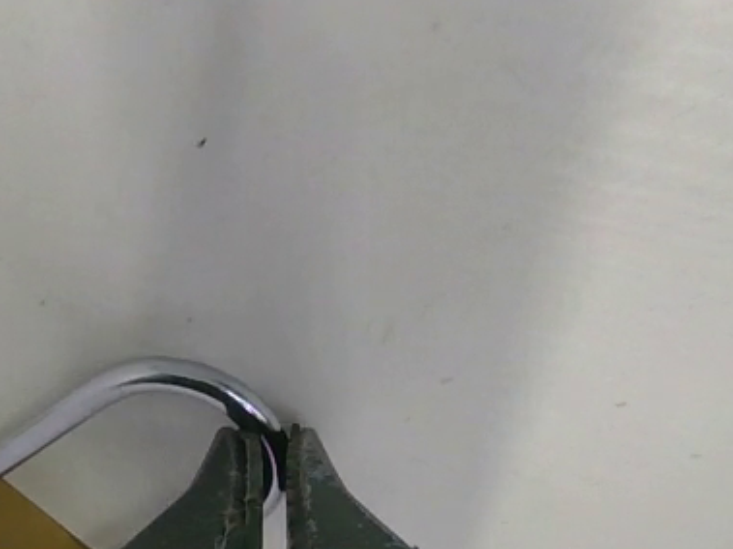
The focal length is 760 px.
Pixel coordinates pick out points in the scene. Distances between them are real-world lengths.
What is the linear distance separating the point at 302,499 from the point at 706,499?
0.301 feet

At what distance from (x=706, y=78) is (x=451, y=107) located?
3.5cm

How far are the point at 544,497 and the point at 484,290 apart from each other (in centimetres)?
5.0

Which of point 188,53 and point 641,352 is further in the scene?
point 641,352

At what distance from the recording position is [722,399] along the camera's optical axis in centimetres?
14.0

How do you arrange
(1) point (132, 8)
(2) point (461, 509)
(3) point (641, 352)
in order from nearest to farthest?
(1) point (132, 8)
(3) point (641, 352)
(2) point (461, 509)

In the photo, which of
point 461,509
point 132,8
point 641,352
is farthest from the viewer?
point 461,509

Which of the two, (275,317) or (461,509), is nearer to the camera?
(275,317)

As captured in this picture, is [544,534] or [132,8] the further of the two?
[544,534]

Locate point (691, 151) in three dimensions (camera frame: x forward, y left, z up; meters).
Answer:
(0.119, -0.047, 0.018)

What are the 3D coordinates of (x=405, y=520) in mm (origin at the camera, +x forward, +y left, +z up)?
(159, -8, -53)

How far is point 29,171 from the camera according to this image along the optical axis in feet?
0.408

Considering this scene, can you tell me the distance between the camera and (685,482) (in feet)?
0.491

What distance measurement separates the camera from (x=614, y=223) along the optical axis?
0.409 ft

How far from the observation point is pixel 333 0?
0.110 metres

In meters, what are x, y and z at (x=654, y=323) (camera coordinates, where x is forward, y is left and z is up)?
(0.133, -0.048, -0.009)

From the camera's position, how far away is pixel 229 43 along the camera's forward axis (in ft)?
0.371

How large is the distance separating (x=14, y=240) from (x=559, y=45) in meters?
0.095

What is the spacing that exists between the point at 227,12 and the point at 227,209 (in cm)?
3.1

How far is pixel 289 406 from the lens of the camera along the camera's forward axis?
14.6cm

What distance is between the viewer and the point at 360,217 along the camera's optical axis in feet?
0.413

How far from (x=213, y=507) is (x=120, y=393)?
56mm

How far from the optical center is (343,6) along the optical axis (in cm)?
11.0
